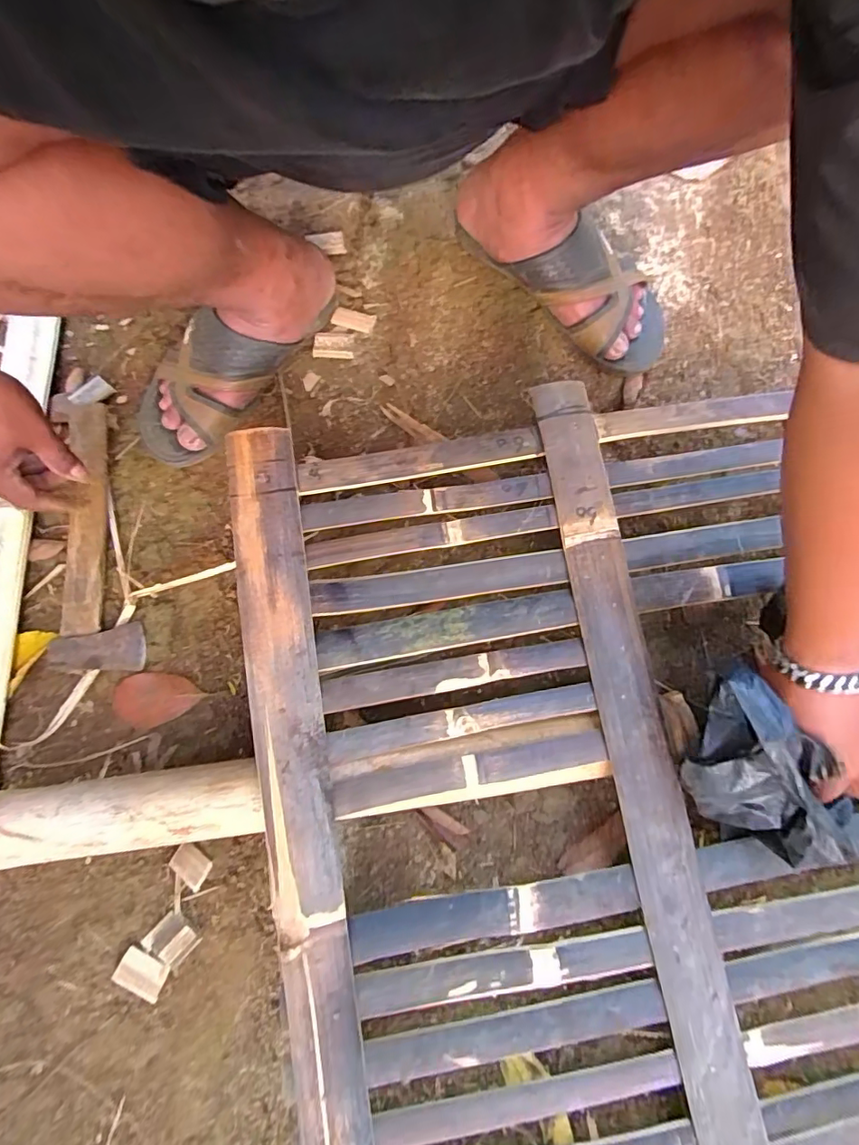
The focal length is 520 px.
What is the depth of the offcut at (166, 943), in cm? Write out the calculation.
Edge pixels: (150, 955), (186, 918)
Actual span ≈ 4.4 cm
Span in pixels = √((186 − 150)² + (955 − 918)²) = 52 px
Depth = focal length × actual span / span in pixels = 520 × 4.4 / 52 = 44.0 cm
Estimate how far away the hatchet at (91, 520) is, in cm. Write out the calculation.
Edge pixels: (102, 404), (85, 673)
Actual span ≈ 27.1 cm
Span in pixels = √((102 − 85)² + (673 − 404)²) = 270 px
Depth = focal length × actual span / span in pixels = 520 × 27.1 / 270 = 52.2 cm
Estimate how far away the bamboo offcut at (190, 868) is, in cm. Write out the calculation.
Edge pixels: (202, 852), (182, 885)
Actual span ≈ 3.4 cm
Span in pixels = √((202 − 182)² + (885 − 852)²) = 39 px
Depth = focal length × actual span / span in pixels = 520 × 3.4 / 39 = 45.3 cm
